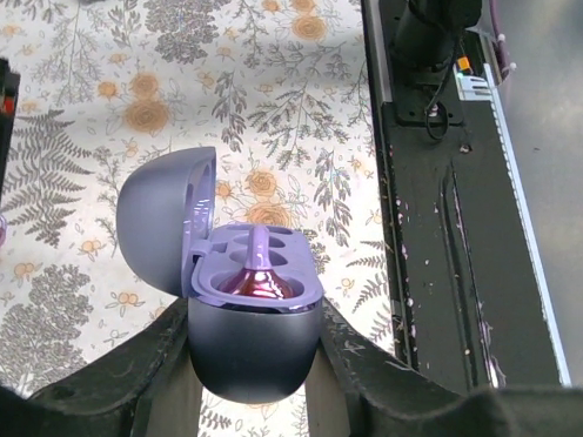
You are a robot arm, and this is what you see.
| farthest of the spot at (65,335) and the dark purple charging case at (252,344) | spot at (65,335) |
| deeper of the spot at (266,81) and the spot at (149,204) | spot at (266,81) |
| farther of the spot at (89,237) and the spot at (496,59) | spot at (496,59) |
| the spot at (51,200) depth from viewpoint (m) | 0.459 |
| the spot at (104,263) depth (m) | 0.436 |
